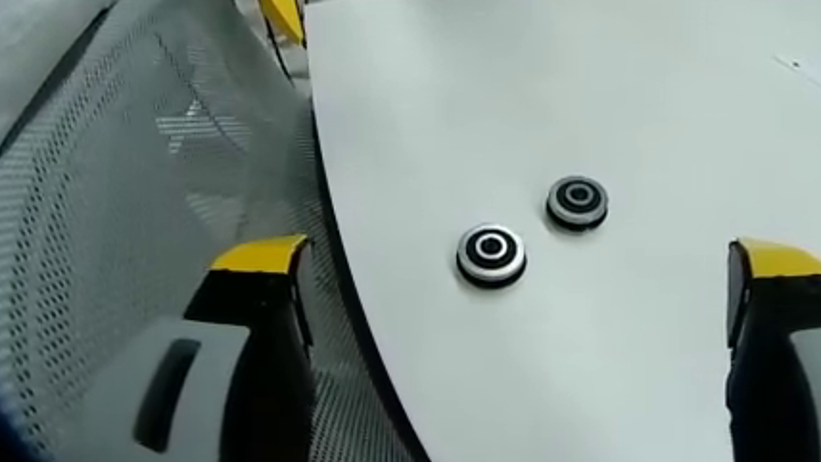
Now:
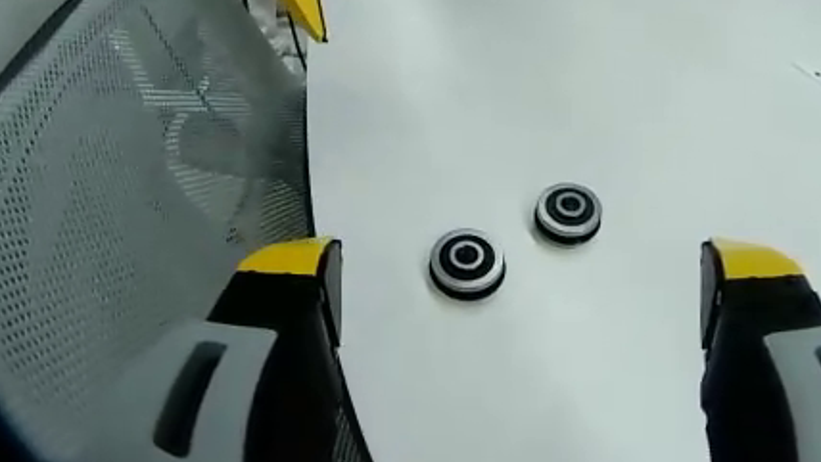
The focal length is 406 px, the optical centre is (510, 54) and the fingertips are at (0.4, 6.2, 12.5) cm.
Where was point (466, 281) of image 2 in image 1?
[492, 270]
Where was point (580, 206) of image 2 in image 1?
[588, 195]
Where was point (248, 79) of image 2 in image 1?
[259, 102]
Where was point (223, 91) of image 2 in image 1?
[237, 114]
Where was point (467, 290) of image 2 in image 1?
[493, 279]
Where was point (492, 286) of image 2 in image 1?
[515, 274]
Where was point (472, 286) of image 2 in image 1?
[498, 275]
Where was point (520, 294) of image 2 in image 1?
[540, 280]
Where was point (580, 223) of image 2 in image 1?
[588, 211]
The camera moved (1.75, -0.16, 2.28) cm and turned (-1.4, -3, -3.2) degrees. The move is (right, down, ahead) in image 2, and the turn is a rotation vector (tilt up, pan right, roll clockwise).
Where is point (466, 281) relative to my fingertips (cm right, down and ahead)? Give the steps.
Same point in image 1: (492, 270)
Lens distortion: large, but it mostly cancels out here
Corrected for the turn = (492, 270) rotated by (1.4, 3, 3.2) degrees = (502, 256)
Disparity in x = 502 - 466 = 36 px
Pixels from centre = 502 - 510 = -8 px
Depth = (focal length * move right - pixels from centre * move ahead) / disparity = (406 * 1.75 - (-8) * 2.28) / 36 = (710.5 - (-18.24)) / 36 = 728.74 / 36 = 20.2 cm
Right of the camera: about -2.5 cm
Down from the camera: about 12.8 cm
From the fingertips = (right, down, depth) - fingertips = (-2.5, 12.8, 20.2) - (0.4, 6.2, 12.5) = (-2.9, 6.6, 7.7) cm
Between the fingers? no
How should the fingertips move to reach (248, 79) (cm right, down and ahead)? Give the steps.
Same point in image 1: (259, 102)
Lens distortion: too large to triangulate
Depth: about 28.0 cm
Right of the camera: about -21.3 cm
Down from the camera: about 2.1 cm
From the fingertips = (right, down, depth) - fingertips = (-21.3, 2.1, 28.0) - (0.4, 6.2, 12.5) = (-21.7, -4.1, 15.5) cm
Between the fingers? no
